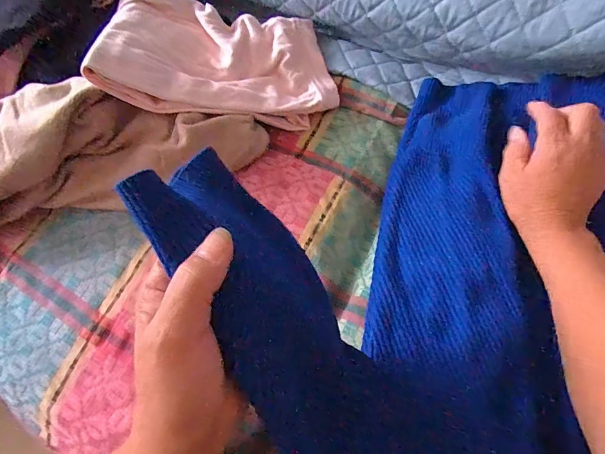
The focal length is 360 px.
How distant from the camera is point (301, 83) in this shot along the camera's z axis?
1.644 ft

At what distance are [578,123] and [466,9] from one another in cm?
18.6

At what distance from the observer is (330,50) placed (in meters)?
0.528

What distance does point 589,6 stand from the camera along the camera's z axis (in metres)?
0.365

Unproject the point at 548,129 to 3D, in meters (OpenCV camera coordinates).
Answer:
(0.239, -0.095, 0.352)

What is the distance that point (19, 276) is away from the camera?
44.3 centimetres

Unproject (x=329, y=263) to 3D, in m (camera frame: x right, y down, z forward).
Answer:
(0.031, 0.042, 0.422)

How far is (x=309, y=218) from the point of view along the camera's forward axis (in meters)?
0.437

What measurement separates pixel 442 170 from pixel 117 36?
0.421 meters

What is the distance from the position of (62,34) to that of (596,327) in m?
0.773

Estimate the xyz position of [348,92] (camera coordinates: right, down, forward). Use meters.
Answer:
(0.065, -0.191, 0.514)

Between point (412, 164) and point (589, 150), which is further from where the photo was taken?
point (412, 164)

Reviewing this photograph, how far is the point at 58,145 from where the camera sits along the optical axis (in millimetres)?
418

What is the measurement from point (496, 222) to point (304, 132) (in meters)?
0.261

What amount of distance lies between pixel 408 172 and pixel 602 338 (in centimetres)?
24.4

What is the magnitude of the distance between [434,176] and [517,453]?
27.9 cm

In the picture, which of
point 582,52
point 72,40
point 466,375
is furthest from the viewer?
point 72,40

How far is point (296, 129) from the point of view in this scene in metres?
0.491

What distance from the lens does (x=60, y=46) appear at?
57.5 cm

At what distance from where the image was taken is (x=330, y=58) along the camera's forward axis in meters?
0.523

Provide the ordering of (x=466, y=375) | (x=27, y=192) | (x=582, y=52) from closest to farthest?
(x=466, y=375)
(x=582, y=52)
(x=27, y=192)

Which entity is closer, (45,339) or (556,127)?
(556,127)

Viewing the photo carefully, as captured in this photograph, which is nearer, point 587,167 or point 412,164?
point 587,167
